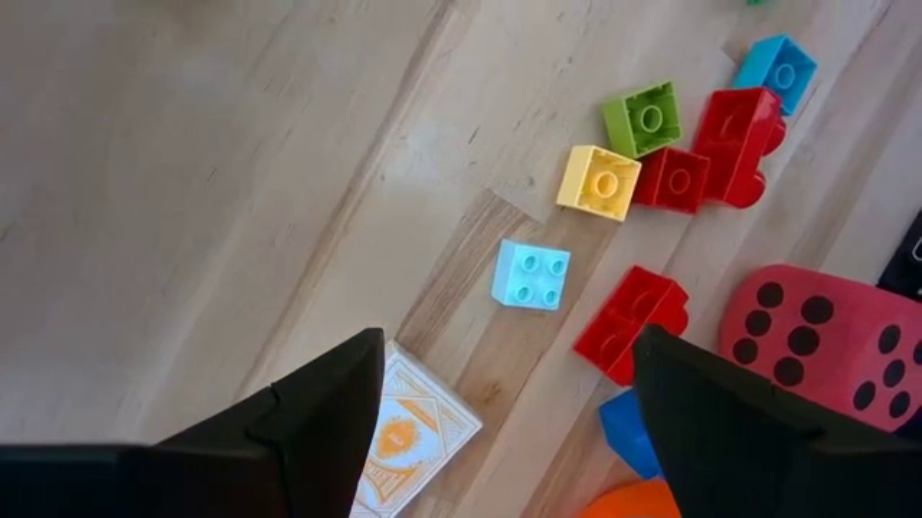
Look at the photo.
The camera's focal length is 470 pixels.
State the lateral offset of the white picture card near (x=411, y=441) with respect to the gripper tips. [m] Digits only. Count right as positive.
-0.04
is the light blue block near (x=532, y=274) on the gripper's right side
Yep.
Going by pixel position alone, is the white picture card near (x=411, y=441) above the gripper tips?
Nope.
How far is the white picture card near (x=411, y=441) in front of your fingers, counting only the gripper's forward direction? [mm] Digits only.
94
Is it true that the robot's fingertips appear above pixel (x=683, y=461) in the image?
Yep.
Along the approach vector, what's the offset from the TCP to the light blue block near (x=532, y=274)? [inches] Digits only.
5
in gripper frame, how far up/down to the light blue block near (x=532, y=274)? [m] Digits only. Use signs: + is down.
0.03
